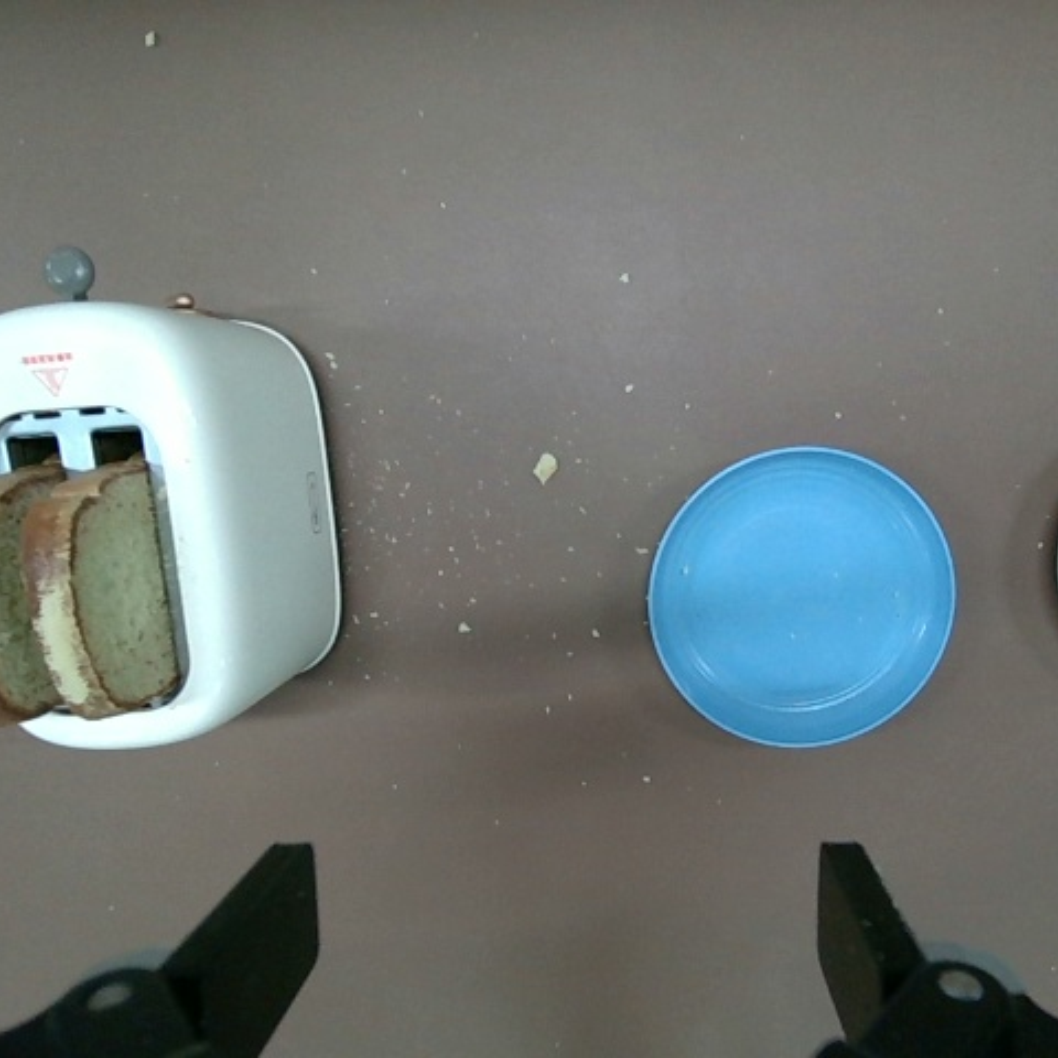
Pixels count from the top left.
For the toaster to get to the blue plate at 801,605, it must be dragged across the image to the right.
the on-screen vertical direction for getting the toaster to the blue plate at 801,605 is down
